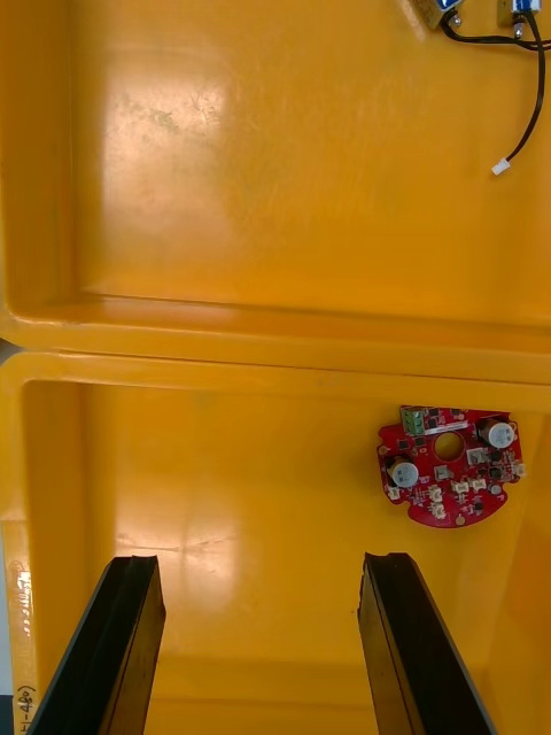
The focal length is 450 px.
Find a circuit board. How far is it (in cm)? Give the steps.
Location: (471, 478)
Edge pixels: (379, 464), (525, 473)
Size in pixels = sqrt((525 - 379)^2 + (473 - 464)^2) = 146 px
Actual size ≈ 9.2 cm
Distance = focal length * actual size / size in pixels = 450 * 9.2 / 146 = 28.4 cm
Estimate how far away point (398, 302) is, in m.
0.275
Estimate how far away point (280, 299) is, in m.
0.274
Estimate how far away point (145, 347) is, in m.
0.215
